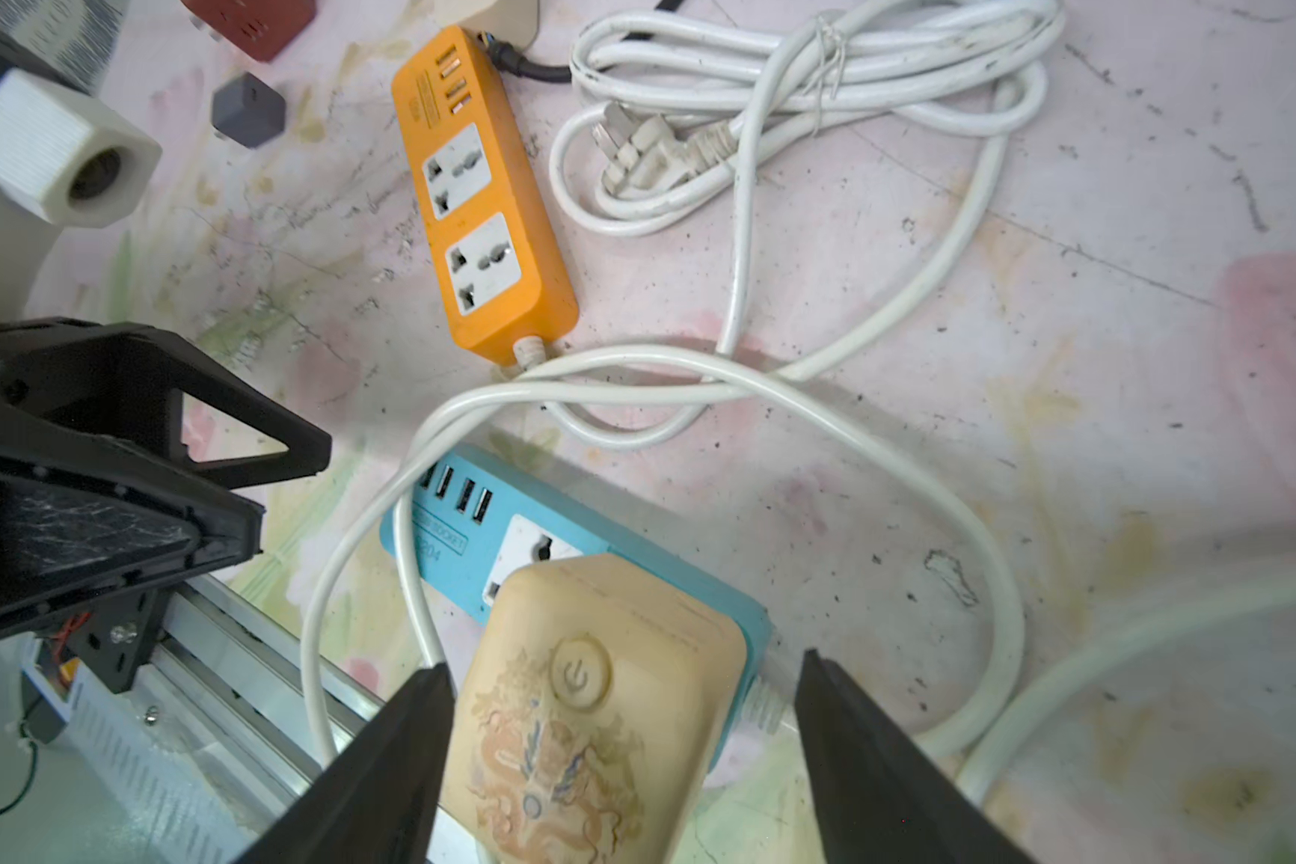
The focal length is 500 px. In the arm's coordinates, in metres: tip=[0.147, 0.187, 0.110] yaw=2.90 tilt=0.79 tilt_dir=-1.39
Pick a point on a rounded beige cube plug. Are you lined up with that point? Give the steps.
Rounded beige cube plug: at (583, 712)
Where the gripper would land if lowered straight down: (641, 678)
Gap right in the picture ≈ -0.013 m
Gap up in the picture ≈ -0.007 m
Picture right, in the arm's axes = (cos(yaw), sin(yaw)) = (cos(2.90), sin(2.90)) = (-0.971, 0.239)
Picture up, in the arm's axes = (-sin(yaw), cos(yaw)) = (-0.239, -0.971)
Move = gap right · picture right + gap up · picture up = -0.013 · (-0.971, 0.239) + (-0.007) · (-0.239, -0.971) = (0.014, 0.004) m
Goal = tip + move = (0.147, 0.187) + (0.014, 0.004) = (0.161, 0.191) m
Distance to move = √(0.014² + 0.004²) = 0.015 m
Lined up (within 0.02 m)? 0.015 < 0.02, so yes
